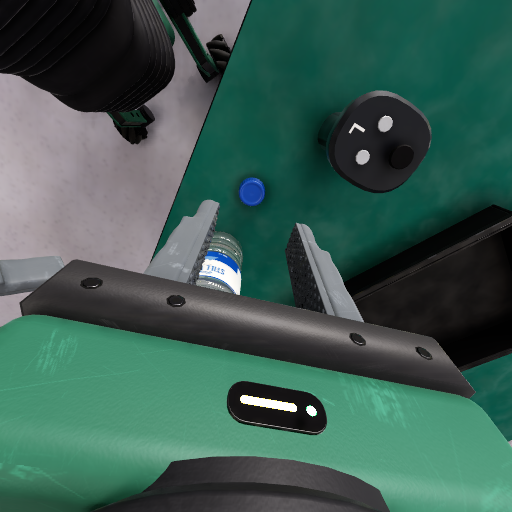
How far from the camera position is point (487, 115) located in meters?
0.28

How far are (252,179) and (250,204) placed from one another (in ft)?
0.09

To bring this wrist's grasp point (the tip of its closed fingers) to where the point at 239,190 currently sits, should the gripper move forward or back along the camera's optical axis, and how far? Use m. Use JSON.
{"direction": "forward", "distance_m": 0.121}

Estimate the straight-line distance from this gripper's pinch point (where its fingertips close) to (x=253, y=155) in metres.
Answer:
0.15

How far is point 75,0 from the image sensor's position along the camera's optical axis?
36.4cm

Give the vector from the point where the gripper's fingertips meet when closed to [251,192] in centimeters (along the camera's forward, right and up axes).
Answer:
(12.2, -0.4, 5.4)

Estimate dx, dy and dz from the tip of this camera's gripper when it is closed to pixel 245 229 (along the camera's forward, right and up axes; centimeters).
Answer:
(15.8, -1.2, 1.5)

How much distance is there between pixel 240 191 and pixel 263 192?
2.7 cm

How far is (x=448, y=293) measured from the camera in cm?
38.3

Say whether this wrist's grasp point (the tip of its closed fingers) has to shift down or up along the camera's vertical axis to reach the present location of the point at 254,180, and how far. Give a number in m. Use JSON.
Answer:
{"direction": "up", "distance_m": 0.067}

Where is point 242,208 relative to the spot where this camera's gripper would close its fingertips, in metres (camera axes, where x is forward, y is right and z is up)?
(0.144, -0.015, 0.040)

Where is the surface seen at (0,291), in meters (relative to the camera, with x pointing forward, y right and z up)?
(0.171, -0.165, -0.023)

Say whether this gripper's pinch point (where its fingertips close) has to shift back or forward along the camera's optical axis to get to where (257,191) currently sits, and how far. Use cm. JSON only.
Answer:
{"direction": "forward", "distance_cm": 12.2}

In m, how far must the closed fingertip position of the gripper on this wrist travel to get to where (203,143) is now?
0.16

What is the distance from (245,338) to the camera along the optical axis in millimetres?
63

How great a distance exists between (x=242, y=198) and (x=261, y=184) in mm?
27

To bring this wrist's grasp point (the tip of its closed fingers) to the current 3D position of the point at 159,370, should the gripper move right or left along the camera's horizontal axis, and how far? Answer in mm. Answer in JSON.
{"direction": "left", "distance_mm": 17}

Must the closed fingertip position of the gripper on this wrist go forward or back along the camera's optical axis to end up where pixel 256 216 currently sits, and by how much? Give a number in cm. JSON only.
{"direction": "forward", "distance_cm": 14.9}

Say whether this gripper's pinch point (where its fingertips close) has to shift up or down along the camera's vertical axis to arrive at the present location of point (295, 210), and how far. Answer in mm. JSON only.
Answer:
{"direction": "up", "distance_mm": 37}

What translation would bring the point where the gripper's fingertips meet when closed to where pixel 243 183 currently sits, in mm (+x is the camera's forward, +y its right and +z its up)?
(118, -13, 63)
